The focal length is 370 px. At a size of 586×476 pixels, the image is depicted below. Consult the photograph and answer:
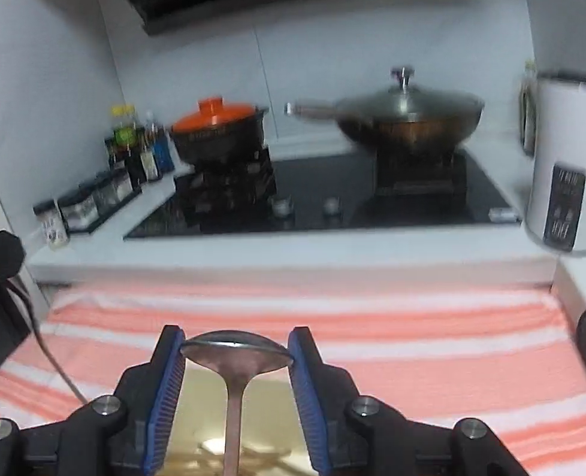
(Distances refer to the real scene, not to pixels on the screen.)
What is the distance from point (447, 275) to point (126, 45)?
108.4cm

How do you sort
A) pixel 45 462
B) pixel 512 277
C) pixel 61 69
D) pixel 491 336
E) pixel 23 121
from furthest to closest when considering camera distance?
pixel 61 69 → pixel 23 121 → pixel 512 277 → pixel 491 336 → pixel 45 462

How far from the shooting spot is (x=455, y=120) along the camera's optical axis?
571 millimetres

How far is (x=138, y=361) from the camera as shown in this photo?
454mm

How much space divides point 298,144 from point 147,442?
100.2cm

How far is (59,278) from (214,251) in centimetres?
37.0

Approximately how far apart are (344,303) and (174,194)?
55.6cm

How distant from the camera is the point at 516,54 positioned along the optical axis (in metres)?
0.77

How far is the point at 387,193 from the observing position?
0.69m

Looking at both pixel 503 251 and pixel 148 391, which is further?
pixel 503 251

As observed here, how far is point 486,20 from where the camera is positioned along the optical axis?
0.75 metres

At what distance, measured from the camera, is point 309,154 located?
38.86 inches

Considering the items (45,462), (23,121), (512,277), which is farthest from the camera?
(23,121)

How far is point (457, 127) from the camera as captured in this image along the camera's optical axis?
585 millimetres

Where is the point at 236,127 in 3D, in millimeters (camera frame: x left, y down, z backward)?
(110, -225, -723)

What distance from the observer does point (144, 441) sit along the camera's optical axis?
6.9 centimetres

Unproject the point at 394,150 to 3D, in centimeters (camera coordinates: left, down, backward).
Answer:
(-18.6, -15.5, -63.6)

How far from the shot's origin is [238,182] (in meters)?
0.78

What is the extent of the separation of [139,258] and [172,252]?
0.06 metres

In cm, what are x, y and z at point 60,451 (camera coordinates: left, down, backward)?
(4.8, 4.7, -5.8)

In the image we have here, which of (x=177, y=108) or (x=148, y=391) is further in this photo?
(x=177, y=108)

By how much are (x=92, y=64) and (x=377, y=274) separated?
974 millimetres

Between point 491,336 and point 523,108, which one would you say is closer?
point 491,336
